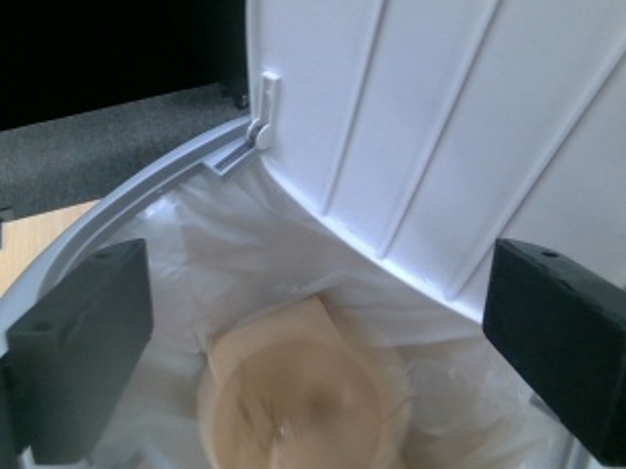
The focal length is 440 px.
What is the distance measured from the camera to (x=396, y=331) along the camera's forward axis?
273mm

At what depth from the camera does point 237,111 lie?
1573 millimetres

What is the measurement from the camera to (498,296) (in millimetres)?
90

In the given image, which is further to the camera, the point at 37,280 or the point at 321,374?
the point at 321,374

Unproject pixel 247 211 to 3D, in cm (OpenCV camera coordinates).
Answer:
(-3.4, -1.2, 22.5)

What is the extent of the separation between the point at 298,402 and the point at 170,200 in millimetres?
162

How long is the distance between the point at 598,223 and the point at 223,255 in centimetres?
17.2

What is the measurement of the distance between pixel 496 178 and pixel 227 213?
0.405 feet

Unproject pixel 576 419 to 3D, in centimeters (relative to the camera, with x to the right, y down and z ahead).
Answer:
(4.1, 2.9, 7.2)

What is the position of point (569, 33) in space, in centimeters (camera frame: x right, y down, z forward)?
(6.6, -5.2, 11.9)

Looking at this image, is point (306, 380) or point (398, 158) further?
point (306, 380)

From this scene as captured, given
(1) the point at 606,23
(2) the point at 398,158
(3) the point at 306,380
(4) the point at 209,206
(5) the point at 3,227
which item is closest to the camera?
(1) the point at 606,23

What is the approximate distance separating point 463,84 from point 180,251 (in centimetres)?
13.8

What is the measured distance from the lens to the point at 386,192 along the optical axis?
178 millimetres

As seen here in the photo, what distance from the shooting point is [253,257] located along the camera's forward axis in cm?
26.4

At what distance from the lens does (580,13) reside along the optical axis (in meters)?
0.116

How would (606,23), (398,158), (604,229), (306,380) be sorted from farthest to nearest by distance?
(306,380) > (398,158) > (604,229) > (606,23)

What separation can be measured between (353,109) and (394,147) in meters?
0.021

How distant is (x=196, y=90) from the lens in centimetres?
163.7

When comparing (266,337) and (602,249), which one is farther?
(266,337)

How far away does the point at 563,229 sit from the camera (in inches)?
5.59

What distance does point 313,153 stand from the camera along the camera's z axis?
192 mm

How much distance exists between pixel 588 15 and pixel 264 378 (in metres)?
0.245
